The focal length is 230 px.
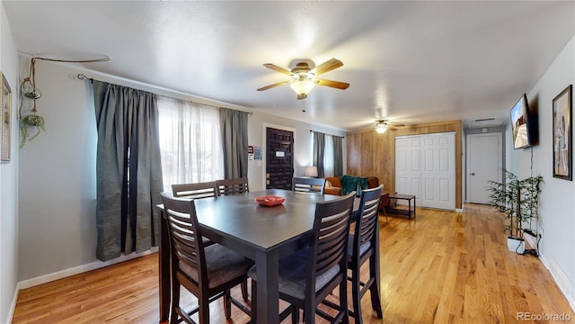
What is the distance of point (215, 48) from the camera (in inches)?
80.4

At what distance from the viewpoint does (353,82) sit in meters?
2.91

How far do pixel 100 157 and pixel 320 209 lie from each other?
2.70 metres

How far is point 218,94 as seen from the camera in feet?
11.2

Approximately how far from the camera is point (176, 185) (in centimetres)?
202

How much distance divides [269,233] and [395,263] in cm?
231

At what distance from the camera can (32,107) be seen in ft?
7.39

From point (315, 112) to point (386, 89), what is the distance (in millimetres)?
1682

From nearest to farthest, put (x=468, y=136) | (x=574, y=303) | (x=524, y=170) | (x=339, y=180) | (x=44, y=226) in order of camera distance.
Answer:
(x=574, y=303) < (x=44, y=226) < (x=524, y=170) < (x=339, y=180) < (x=468, y=136)

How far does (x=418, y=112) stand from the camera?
181 inches

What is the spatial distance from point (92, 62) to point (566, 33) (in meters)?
4.30

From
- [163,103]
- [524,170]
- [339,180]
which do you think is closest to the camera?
[163,103]

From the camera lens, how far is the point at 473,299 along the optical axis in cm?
203

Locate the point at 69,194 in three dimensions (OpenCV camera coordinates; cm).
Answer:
(-235, 35, 246)

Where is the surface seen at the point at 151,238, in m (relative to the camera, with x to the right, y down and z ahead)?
(-1.74, 0.97, 2.92)

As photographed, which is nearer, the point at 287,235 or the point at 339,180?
the point at 287,235

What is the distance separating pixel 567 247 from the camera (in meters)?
2.06

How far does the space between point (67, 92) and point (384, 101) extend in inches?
166

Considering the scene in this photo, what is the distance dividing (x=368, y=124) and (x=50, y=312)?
6323 millimetres

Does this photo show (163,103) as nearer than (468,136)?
Yes

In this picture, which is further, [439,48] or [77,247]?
[77,247]

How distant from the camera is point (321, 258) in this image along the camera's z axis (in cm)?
119

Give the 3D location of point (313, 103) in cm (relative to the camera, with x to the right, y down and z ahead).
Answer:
(45, -102, 397)
